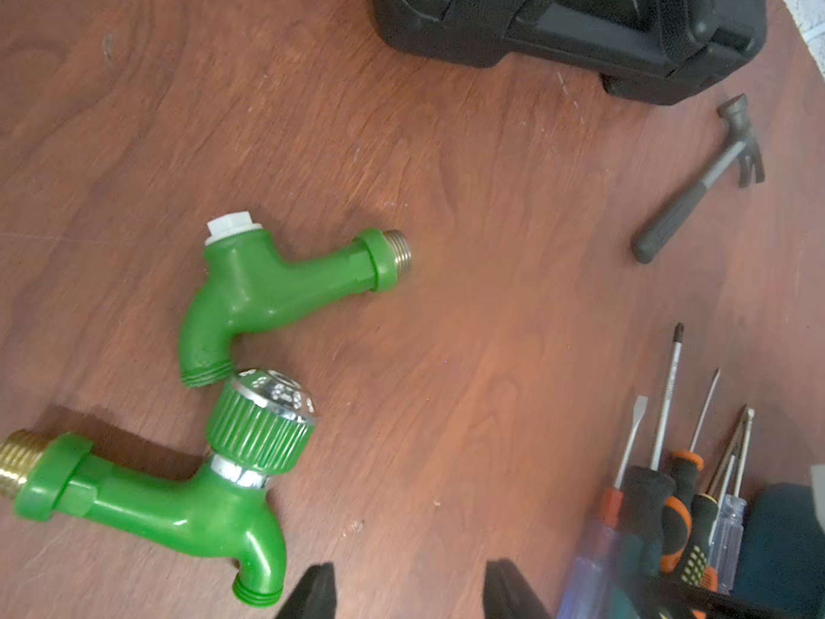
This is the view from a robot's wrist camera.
If a banner gradually covered the image from the top down, which of the hammer located at (744,152) or the green tap located at (258,292) would be hidden first?
the hammer

If image x increased to the left instead, would the x of the green tap located at (258,292) minus the x of the hammer located at (744,152) be positive or negative?
positive

Would the hammer located at (744,152) have to shift right in the image to move horizontally toward the green tap located at (258,292)?
no

Pushed sideways the short way to the frame's border, which border does the black tool case located at (665,38) hit, left or right?
right

If the rule is 'grab the green tap located at (258,292) unless it is farther from the camera than the hammer located at (744,152)', should the green tap located at (258,292) be grabbed?
yes

